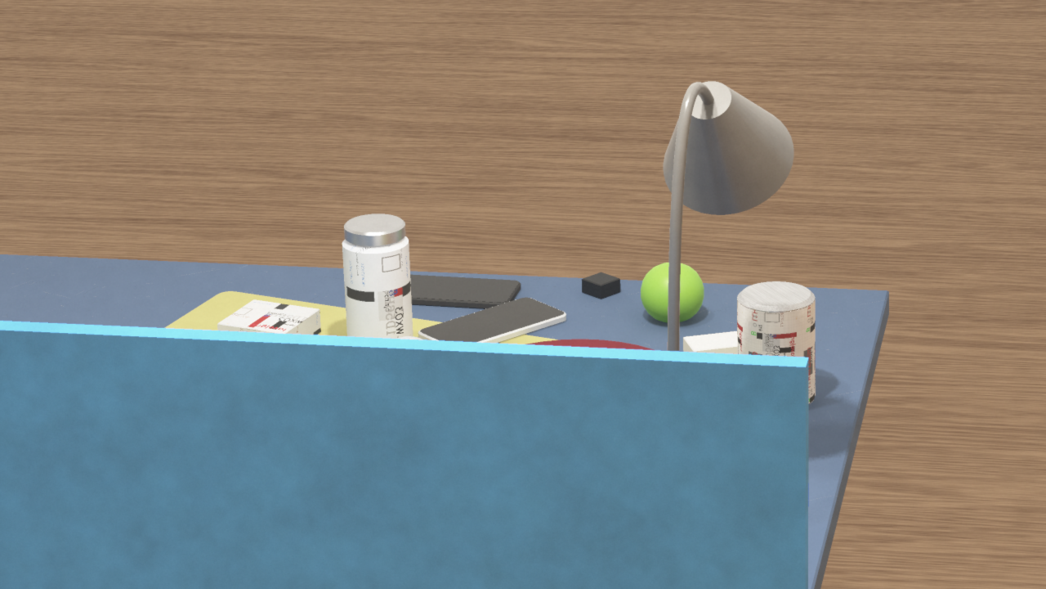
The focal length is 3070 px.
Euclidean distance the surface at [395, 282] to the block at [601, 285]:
28 cm
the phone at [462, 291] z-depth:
325 cm
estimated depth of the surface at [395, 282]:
304 cm
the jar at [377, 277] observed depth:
303 cm
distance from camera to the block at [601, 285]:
323 cm
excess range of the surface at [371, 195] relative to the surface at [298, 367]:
368 cm
